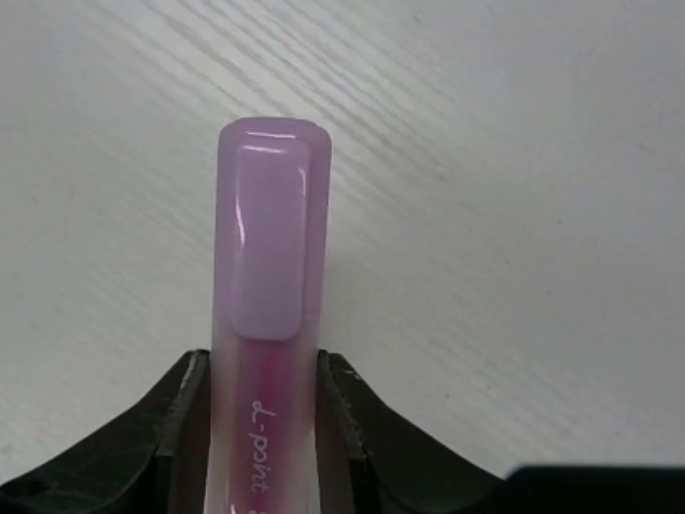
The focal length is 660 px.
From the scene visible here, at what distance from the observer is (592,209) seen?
19.7 centimetres

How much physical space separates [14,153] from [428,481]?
17.0 centimetres

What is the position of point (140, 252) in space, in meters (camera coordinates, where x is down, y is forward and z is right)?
(-0.001, 0.190, -0.061)

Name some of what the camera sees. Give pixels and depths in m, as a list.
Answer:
- pink highlighter (267, 246): 0.125 m

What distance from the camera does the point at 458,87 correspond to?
0.198m

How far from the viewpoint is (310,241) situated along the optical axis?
0.126m

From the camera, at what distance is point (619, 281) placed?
0.196 metres

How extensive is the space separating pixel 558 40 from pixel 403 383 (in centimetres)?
11.0

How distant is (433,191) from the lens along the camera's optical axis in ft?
0.642

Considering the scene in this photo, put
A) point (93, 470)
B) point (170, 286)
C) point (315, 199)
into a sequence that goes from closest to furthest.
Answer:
1. point (93, 470)
2. point (315, 199)
3. point (170, 286)

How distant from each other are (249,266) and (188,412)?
3.2 cm

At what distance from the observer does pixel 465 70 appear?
0.199 m

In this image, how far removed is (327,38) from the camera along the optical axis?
0.649ft

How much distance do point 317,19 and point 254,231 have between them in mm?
100

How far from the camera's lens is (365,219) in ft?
0.637

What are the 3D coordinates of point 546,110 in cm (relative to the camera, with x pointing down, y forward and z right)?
(-4.3, 19.9, 5.9)

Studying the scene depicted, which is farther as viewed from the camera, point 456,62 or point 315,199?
point 456,62

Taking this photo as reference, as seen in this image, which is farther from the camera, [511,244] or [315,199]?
[511,244]
